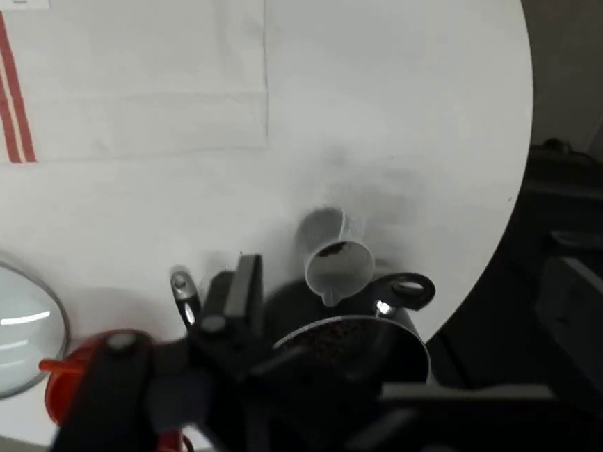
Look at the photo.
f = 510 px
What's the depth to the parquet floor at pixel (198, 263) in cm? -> Can't see any parquet floor
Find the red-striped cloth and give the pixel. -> (135, 55)
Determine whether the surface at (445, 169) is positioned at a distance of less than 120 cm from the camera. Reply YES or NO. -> YES
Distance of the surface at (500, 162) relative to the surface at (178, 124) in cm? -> 39.7
